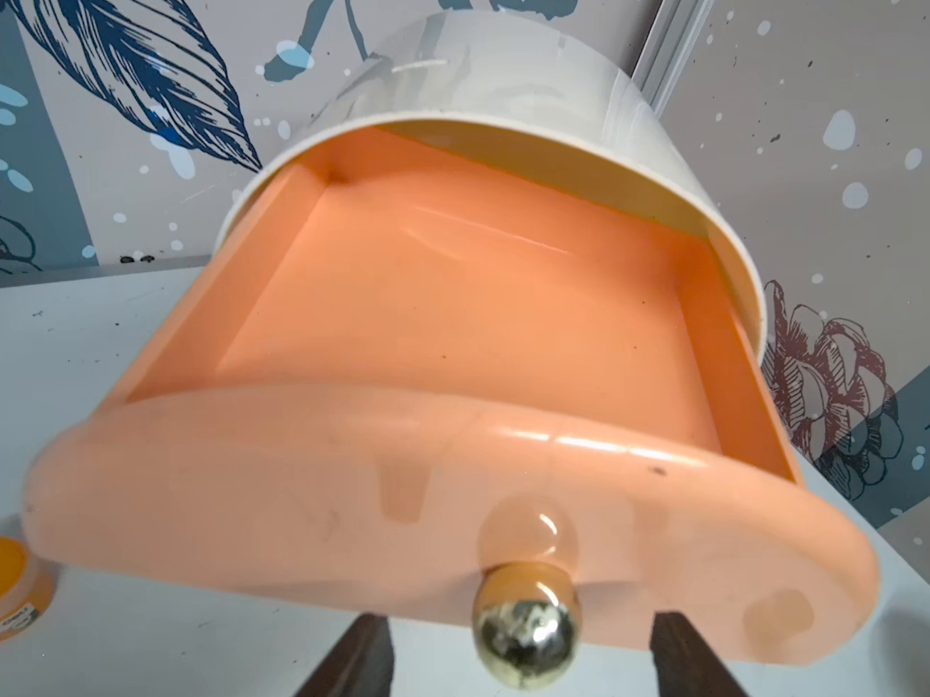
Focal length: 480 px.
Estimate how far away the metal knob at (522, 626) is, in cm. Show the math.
Actual span ≈ 2.2 cm
Endpoints: (472, 626), (580, 626)
Span in the image = 580 - 472 = 108 px
Distance from the camera = focal length × actual span / span in the image = 480 × 2.2 / 108 = 9.8 cm
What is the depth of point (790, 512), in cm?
8.8
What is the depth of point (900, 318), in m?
0.471
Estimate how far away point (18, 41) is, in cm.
30.9
